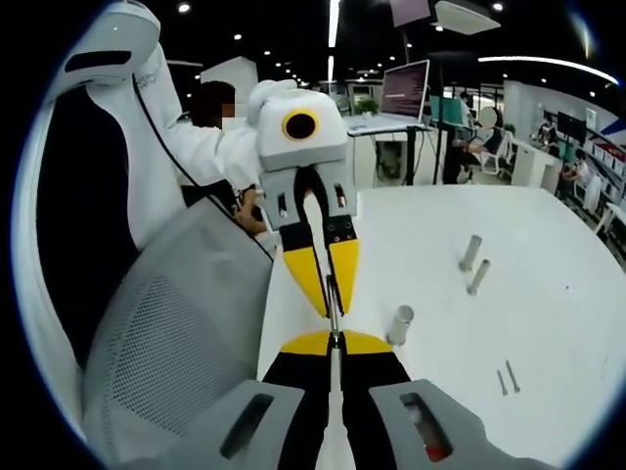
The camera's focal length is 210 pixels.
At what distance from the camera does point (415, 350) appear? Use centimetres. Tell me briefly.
The estimated depth of point (415, 350) from the camera is 20.9 cm.
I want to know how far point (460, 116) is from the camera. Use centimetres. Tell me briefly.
The range from the camera to point (460, 116) is 122.5 cm.
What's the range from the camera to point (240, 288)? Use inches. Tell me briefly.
From where the picture was taken, point (240, 288) is about 11.3 in away.
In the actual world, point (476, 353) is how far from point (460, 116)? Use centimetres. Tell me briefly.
From point (476, 353) to point (460, 116) it is 182.3 cm.
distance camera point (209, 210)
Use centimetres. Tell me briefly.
Relative to the camera, point (209, 210) sits at a depth of 28.4 cm.
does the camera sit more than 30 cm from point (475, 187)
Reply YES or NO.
YES.
